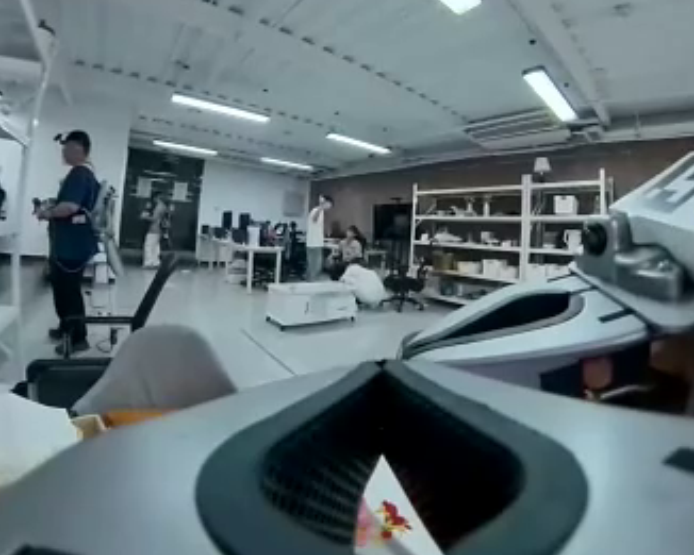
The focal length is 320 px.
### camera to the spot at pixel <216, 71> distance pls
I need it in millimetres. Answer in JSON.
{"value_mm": 3250}

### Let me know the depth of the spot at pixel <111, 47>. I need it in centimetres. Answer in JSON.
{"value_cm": 262}

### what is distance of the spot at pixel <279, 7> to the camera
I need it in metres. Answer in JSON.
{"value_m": 2.08}

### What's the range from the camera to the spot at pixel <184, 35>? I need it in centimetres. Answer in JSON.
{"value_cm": 246}

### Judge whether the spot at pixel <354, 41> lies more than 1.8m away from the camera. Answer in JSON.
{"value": true}

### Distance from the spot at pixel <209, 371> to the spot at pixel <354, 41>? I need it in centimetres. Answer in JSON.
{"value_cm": 301}

